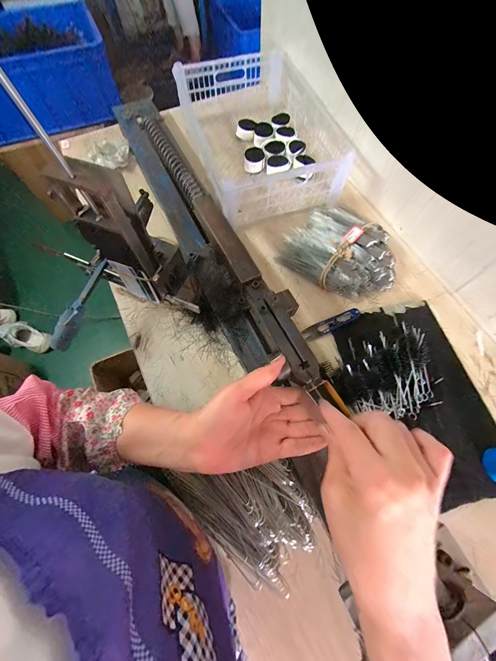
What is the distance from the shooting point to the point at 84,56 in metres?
0.809

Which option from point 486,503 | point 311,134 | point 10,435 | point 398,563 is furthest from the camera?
point 311,134

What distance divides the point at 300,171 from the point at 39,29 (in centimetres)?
112.0

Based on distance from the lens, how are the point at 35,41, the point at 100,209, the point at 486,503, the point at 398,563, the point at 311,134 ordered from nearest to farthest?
the point at 398,563 < the point at 100,209 < the point at 486,503 < the point at 311,134 < the point at 35,41

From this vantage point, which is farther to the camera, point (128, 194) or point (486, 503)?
point (486, 503)

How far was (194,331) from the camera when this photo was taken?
0.462 metres

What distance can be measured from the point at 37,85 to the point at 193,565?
4.255 ft

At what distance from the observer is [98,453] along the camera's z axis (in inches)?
10.36

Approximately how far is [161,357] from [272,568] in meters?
0.343

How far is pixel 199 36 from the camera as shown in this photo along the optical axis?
1377mm

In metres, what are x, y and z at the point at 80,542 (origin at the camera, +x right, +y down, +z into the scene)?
(-0.108, 0.138, 0.162)

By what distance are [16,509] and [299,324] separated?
410mm

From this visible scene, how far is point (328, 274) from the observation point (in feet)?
1.546

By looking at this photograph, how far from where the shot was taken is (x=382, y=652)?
0.463 ft

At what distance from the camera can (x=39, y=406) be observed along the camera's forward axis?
25.0 cm

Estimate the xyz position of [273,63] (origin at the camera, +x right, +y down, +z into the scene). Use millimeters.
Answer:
(60, -640, 598)

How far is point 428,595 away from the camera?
15.0 centimetres

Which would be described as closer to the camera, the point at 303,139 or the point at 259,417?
the point at 259,417

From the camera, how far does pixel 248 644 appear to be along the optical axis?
0.316 m

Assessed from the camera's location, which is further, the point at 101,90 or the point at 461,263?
the point at 101,90

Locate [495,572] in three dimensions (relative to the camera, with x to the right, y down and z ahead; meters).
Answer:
(0.338, 0.331, 0.341)

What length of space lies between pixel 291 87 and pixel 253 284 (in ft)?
1.927

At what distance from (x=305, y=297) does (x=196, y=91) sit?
0.554 meters
